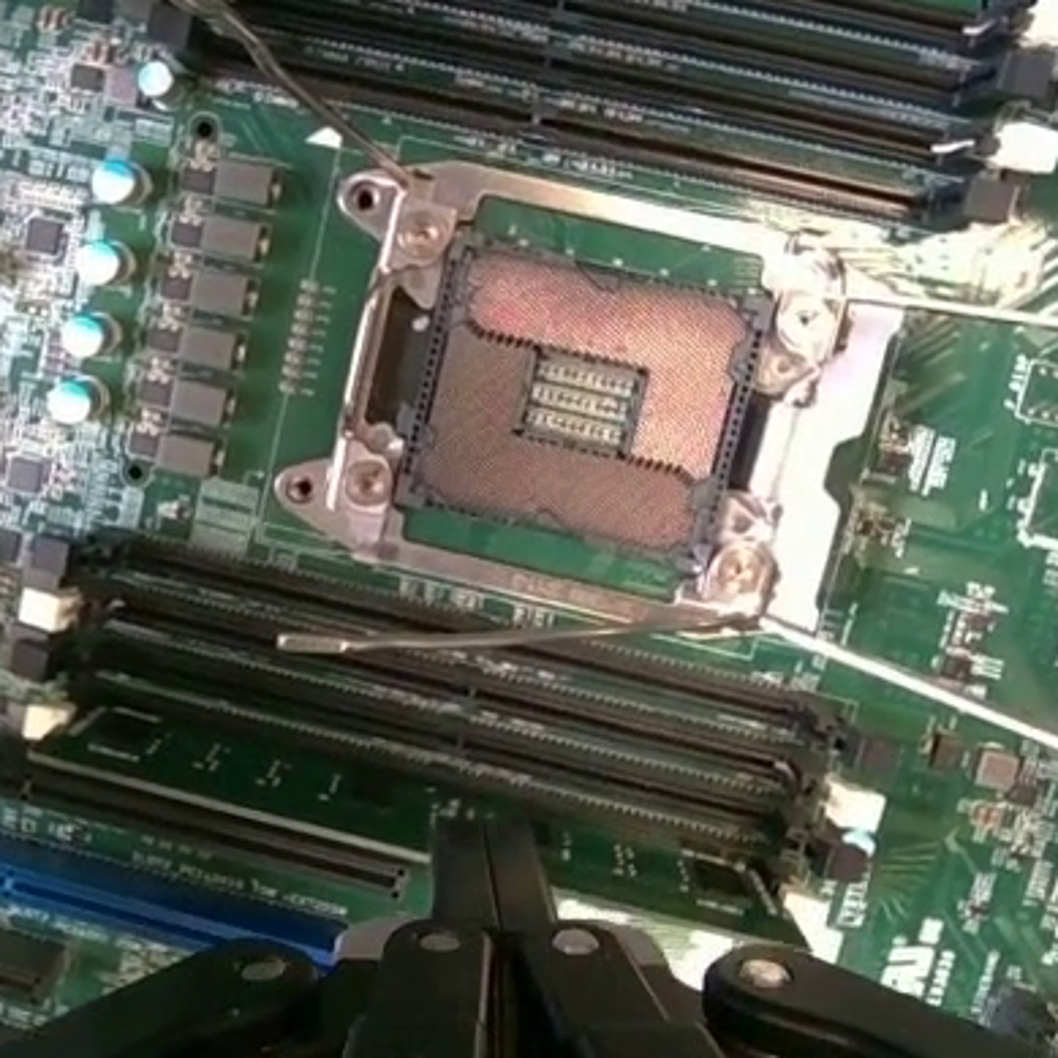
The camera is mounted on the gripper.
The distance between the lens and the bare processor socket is 20.0 cm.
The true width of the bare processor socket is 5.7 cm.
